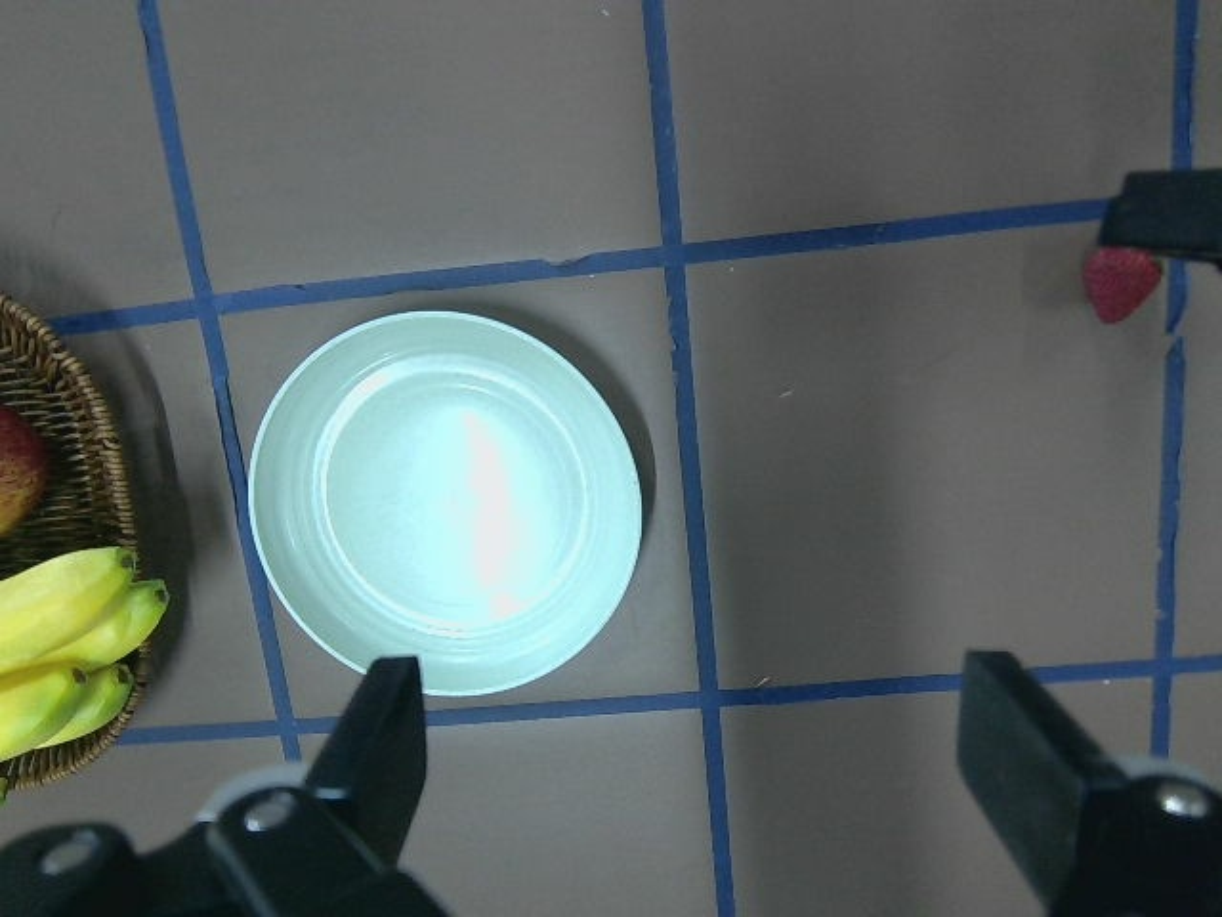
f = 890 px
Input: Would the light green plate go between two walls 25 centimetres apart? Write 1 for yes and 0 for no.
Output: 1
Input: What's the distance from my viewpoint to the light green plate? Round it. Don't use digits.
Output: forty-six centimetres
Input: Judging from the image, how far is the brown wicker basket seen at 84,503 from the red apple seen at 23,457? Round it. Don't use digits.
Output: four centimetres
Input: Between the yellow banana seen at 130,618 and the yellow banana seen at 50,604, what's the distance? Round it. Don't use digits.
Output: four centimetres
